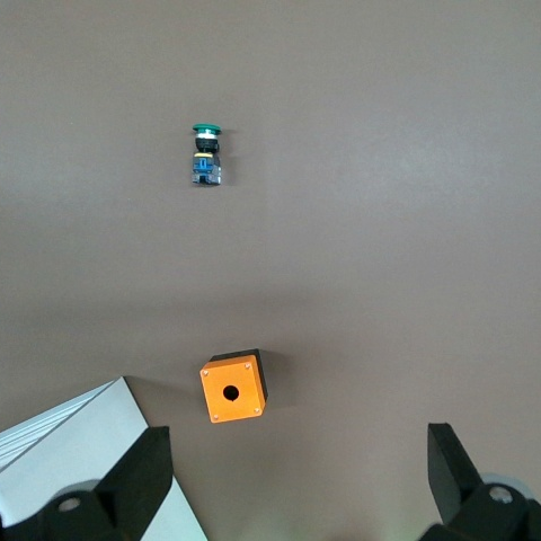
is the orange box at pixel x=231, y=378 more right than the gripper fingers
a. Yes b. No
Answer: b.
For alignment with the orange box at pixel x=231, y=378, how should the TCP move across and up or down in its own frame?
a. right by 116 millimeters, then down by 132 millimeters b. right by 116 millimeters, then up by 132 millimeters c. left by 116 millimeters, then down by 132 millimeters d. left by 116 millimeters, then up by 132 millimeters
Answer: c.
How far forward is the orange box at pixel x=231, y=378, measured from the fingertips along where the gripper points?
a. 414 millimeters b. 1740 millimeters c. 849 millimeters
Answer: a.
